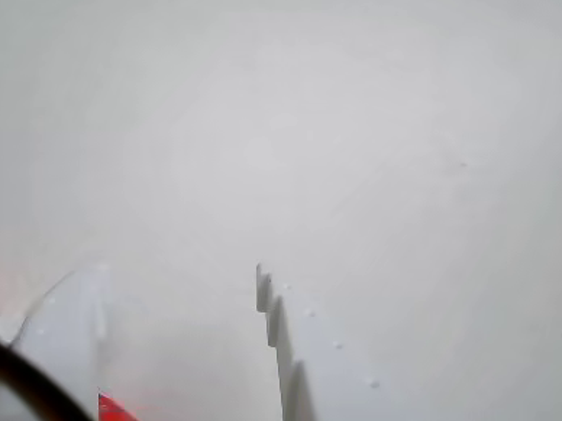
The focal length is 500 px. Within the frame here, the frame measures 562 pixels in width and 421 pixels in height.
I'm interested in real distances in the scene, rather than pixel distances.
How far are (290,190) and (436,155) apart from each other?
6.7 centimetres

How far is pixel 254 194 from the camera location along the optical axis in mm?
212

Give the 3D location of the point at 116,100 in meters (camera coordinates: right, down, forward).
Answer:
(-0.070, -0.047, 0.207)

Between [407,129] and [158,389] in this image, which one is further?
[407,129]

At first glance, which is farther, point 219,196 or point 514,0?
point 514,0

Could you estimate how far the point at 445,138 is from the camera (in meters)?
0.232

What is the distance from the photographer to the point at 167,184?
0.205m

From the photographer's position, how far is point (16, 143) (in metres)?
0.197

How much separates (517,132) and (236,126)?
0.415 ft

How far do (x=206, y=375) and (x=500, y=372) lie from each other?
120mm

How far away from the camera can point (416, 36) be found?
9.38 inches

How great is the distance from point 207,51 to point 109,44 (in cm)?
4.3

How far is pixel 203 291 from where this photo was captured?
201 millimetres

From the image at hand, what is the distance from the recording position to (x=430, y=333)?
215mm

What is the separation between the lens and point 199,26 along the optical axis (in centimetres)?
22.0

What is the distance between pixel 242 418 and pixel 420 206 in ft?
0.378

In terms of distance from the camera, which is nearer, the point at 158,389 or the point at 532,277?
the point at 158,389

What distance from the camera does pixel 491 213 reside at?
0.754 feet

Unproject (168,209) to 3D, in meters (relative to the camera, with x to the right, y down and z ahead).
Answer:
(-0.046, -0.001, 0.204)

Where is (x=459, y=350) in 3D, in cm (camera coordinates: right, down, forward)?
(7.3, 5.8, 21.7)

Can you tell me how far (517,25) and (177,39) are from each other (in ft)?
0.521
